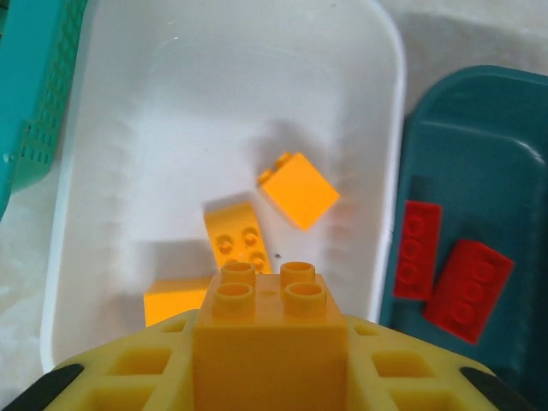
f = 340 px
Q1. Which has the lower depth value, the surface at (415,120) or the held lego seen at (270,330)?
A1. the held lego seen at (270,330)

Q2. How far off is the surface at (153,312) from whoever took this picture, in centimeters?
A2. about 19.3 cm

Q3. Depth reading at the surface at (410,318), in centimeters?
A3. about 24.6 cm

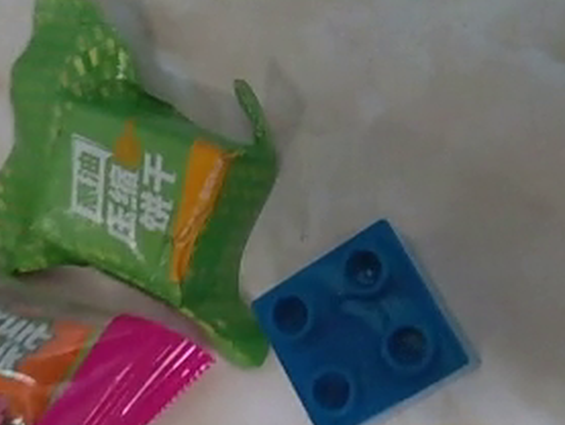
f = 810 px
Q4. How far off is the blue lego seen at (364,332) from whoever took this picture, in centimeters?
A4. about 14.7 cm

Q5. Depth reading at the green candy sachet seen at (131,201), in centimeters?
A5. about 16.9 cm

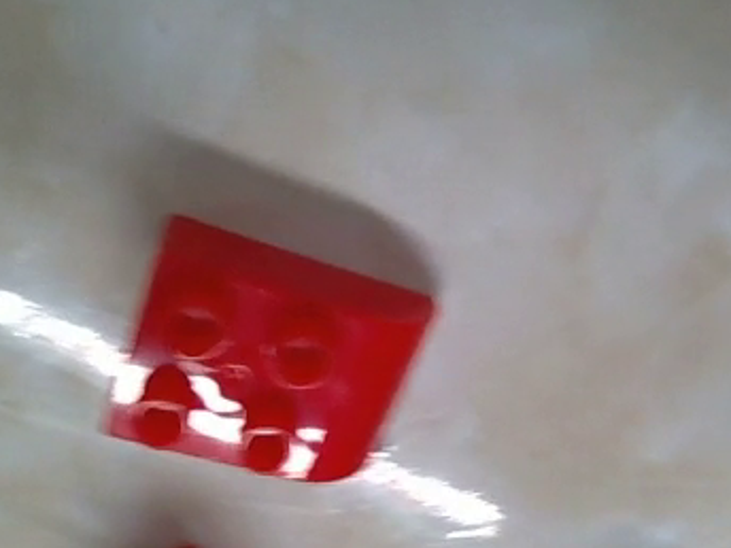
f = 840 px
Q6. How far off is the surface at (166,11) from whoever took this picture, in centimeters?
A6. about 12.7 cm

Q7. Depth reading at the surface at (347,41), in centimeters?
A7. about 13.1 cm

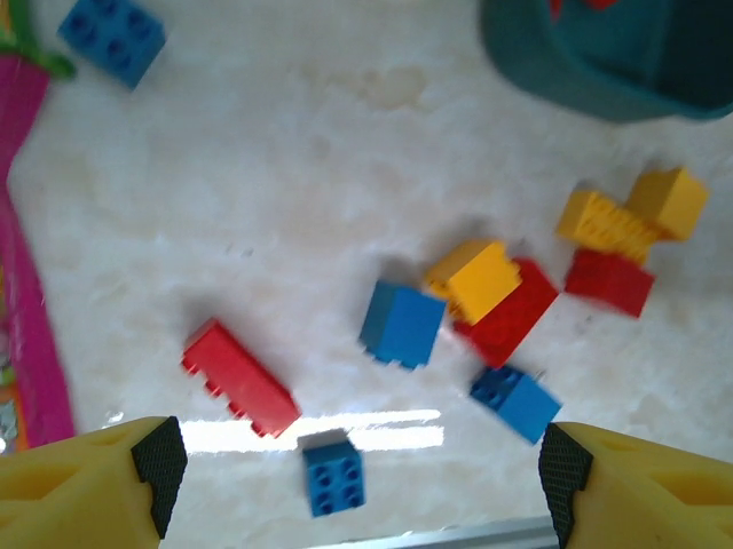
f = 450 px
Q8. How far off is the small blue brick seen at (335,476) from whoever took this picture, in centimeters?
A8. about 25.0 cm

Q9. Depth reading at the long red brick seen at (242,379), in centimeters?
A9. about 21.7 cm

